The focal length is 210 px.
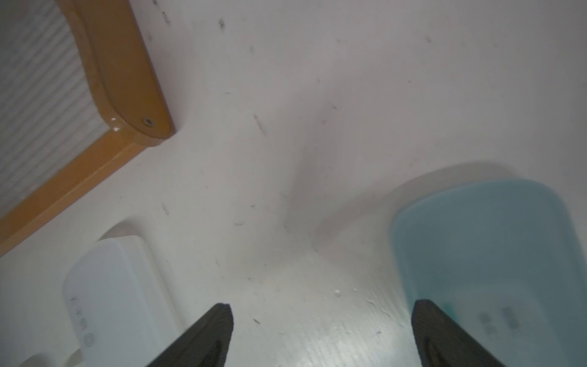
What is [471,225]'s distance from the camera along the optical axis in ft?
0.33

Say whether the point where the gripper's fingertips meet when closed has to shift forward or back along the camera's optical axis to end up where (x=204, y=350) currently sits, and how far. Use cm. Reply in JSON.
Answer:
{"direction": "back", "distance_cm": 1.9}

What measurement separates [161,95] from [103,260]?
4.67 inches

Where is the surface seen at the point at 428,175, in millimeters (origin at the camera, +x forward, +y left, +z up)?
(109, -67, 7)

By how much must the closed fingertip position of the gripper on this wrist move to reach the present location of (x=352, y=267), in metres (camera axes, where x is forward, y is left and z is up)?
(0.022, -0.024, 0.010)

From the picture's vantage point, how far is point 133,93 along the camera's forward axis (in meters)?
0.13

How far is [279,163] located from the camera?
13.1 cm

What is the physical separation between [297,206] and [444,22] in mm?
123

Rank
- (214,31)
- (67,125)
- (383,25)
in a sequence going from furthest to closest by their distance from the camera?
(67,125)
(214,31)
(383,25)

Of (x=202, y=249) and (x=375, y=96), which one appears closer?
(x=375, y=96)

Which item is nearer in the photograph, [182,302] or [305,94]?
[305,94]

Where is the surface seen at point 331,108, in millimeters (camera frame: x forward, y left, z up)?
(123, -18, 45)

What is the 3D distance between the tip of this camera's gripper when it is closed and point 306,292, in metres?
0.03

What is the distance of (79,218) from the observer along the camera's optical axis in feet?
0.57

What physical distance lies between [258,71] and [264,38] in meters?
0.02

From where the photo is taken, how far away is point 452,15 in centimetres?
10.8

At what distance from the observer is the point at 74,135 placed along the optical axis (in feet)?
0.53

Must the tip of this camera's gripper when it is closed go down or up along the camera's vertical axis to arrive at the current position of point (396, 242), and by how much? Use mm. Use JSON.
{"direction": "up", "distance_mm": 24}

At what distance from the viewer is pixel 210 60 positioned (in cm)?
14.2

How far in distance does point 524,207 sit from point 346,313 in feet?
0.33

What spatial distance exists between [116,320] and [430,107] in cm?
24.2

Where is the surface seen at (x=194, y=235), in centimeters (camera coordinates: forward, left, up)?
(14.5, 7.6, -3.1)

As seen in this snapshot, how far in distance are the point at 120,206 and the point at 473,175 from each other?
239 millimetres

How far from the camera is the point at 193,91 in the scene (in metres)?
0.14

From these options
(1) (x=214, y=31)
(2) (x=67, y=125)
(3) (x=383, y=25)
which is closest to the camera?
(3) (x=383, y=25)

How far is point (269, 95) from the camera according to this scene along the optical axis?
0.13m

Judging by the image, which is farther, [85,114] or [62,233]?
[62,233]
